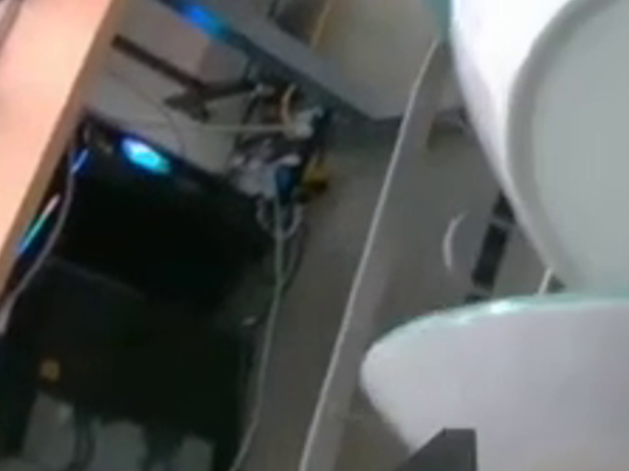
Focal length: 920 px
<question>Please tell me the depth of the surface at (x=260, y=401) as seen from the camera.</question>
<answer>229.4 centimeters</answer>
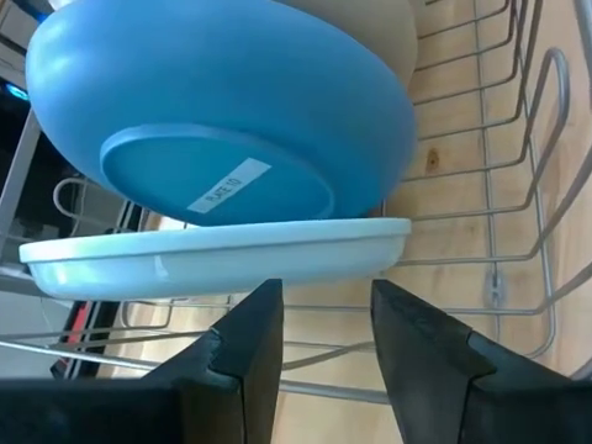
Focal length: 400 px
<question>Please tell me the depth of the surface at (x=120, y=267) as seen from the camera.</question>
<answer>12.7 centimeters</answer>
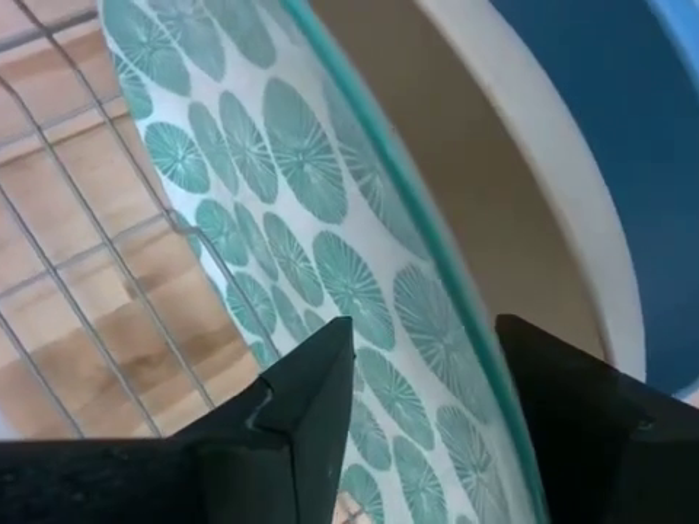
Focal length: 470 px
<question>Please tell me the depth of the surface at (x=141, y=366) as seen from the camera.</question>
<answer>25.1 centimeters</answer>
